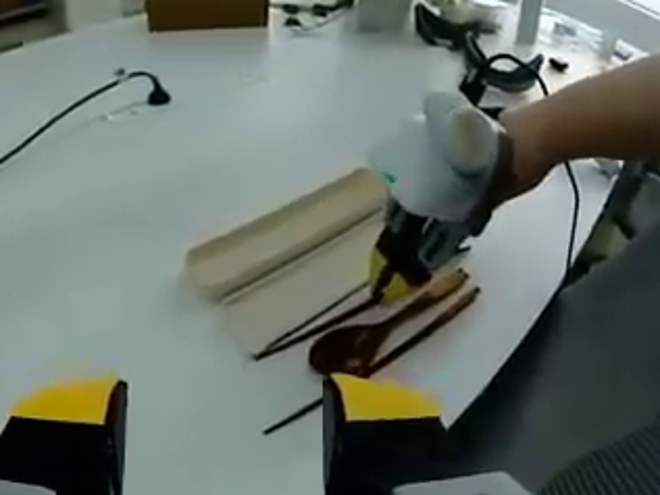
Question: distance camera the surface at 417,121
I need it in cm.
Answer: The depth is 24.8 cm.

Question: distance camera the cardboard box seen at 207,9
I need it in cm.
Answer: The depth is 91.0 cm.

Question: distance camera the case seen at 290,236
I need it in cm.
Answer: The depth is 42.9 cm.

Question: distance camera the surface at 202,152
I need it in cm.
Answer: The depth is 54.3 cm.

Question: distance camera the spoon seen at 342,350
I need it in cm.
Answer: The depth is 33.9 cm.

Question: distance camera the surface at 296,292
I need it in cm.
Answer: The depth is 39.2 cm.

